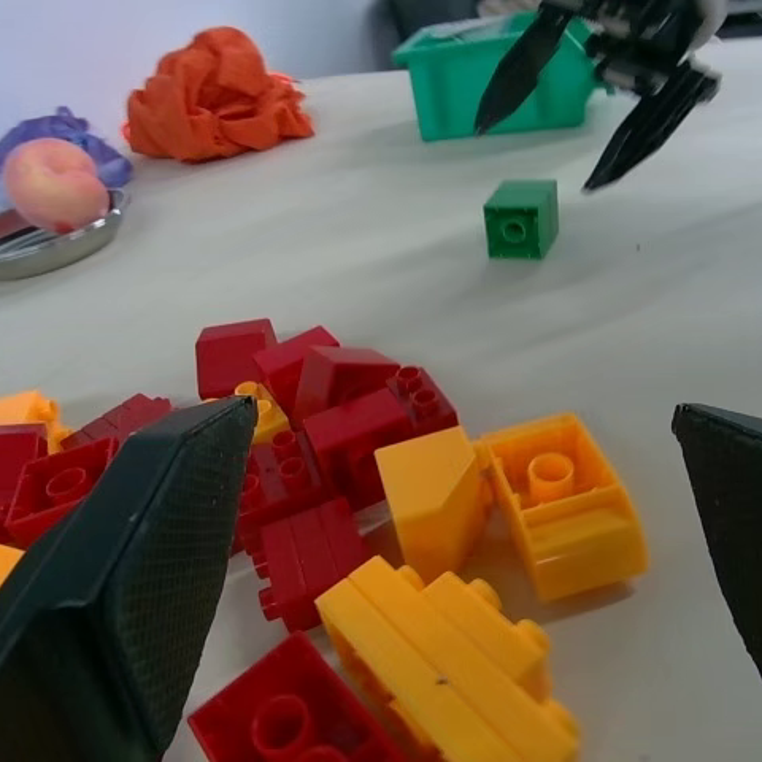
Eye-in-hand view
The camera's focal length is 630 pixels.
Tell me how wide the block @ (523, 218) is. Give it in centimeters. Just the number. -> 4.3
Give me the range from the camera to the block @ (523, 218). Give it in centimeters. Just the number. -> 33.4
